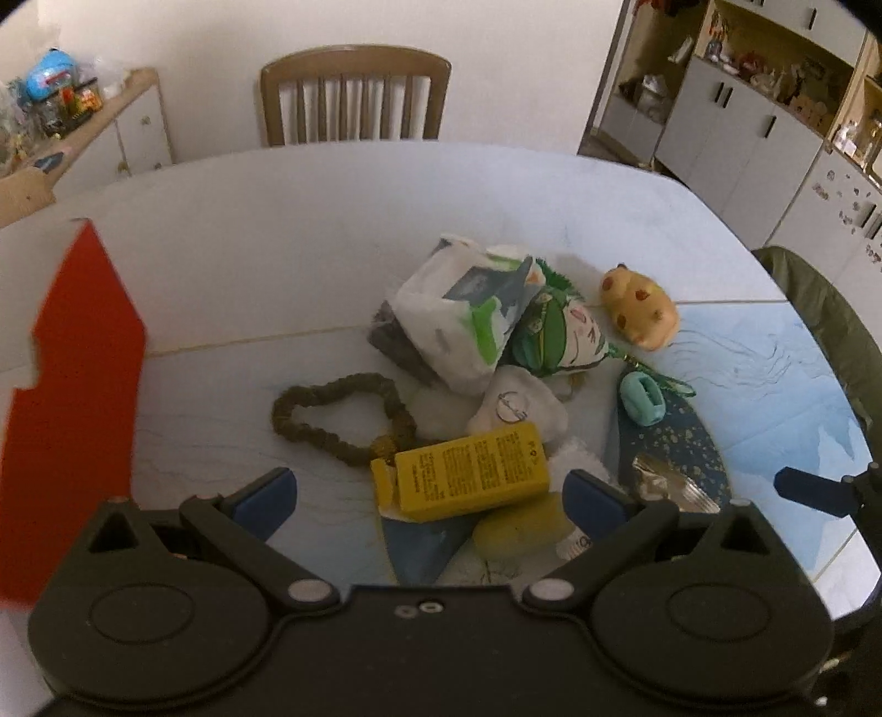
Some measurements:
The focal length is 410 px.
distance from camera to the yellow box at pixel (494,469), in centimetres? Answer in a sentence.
The estimated depth of the yellow box at pixel (494,469) from the camera is 18.2 centimetres.
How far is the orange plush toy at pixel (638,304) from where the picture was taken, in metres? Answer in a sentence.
The range from the camera to the orange plush toy at pixel (638,304) is 0.268 metres.
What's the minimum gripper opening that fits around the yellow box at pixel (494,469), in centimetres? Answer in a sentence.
In reality, the yellow box at pixel (494,469) is 3.5 centimetres wide.
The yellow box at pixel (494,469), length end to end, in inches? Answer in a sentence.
The true length of the yellow box at pixel (494,469), not its pixel size, is 3.2 inches.
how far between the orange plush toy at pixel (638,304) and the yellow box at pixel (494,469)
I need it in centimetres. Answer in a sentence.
The 3D distance between the orange plush toy at pixel (638,304) and the yellow box at pixel (494,469) comes to 17.6 centimetres.
